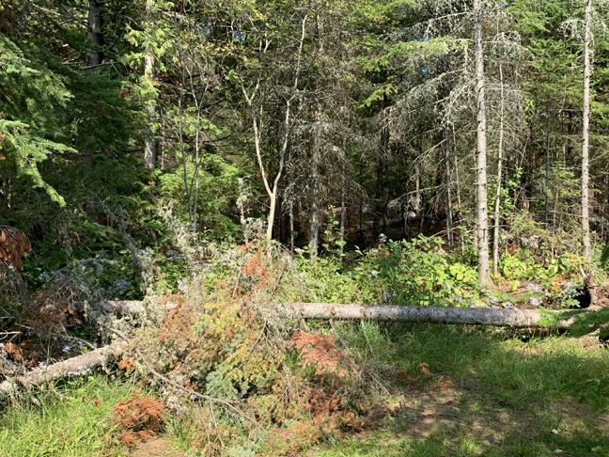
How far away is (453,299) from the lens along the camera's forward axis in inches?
291

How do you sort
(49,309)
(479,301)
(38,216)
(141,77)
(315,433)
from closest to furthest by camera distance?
(315,433)
(49,309)
(38,216)
(479,301)
(141,77)

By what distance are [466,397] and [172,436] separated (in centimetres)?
310

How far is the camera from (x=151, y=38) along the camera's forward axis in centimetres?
914

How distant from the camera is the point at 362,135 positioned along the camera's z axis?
12894 mm

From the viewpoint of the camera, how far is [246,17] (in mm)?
9774

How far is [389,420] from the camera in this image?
4376mm

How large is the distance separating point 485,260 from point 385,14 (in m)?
7.82

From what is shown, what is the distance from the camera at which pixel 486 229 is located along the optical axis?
31.1 ft

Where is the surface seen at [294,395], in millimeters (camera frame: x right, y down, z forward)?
(-87, 1607, 4249)

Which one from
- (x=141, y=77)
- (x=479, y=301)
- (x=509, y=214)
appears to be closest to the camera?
(x=479, y=301)

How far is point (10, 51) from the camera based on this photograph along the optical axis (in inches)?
160

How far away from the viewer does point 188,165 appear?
11769 millimetres

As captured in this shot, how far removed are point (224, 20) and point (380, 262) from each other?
627 cm

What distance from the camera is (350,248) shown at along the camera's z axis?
1708 cm

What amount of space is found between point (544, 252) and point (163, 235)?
9286 millimetres

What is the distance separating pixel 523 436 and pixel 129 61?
389 inches

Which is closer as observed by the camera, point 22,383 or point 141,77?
point 22,383

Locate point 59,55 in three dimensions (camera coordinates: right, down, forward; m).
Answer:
(-4.73, -3.36, 9.03)

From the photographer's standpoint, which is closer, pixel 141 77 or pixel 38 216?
pixel 38 216

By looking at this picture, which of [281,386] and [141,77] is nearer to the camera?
[281,386]

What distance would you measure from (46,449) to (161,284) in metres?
2.56

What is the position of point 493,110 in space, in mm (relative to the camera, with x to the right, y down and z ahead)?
(4723, -2928, 10777)
